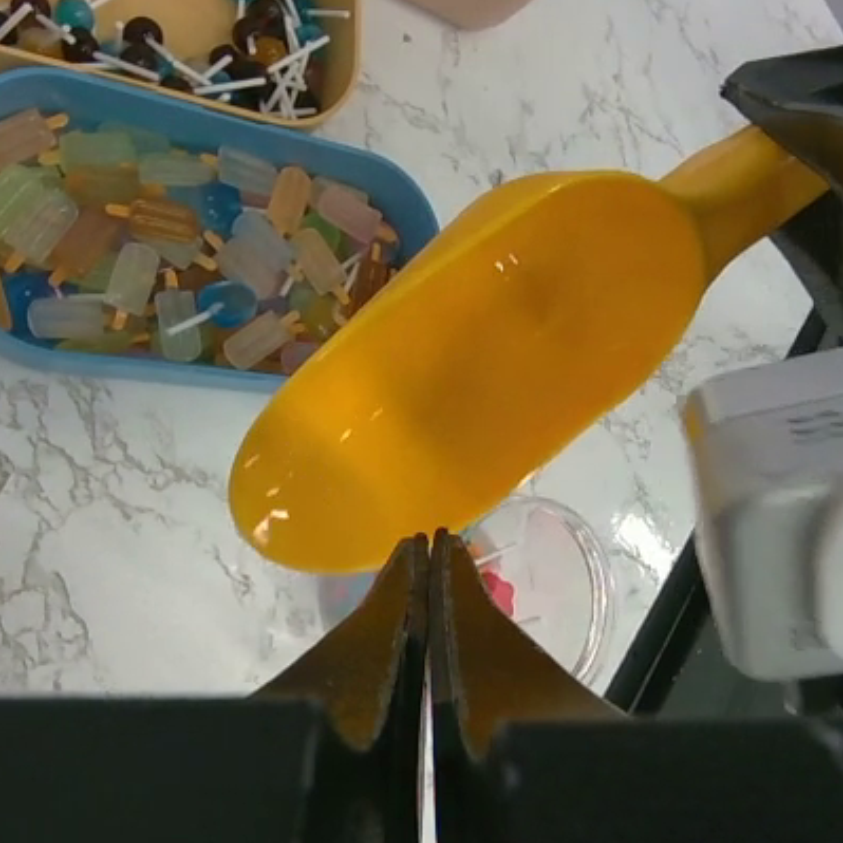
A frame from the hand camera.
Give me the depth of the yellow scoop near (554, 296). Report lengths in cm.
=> 19.2 cm from the camera.
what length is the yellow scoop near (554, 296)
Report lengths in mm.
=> Probably 149 mm.
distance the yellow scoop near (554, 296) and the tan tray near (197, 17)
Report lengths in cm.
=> 24.8 cm
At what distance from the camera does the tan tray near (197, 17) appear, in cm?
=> The tan tray near (197, 17) sits about 34.6 cm away.
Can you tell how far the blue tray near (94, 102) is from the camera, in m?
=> The depth is 0.306 m.
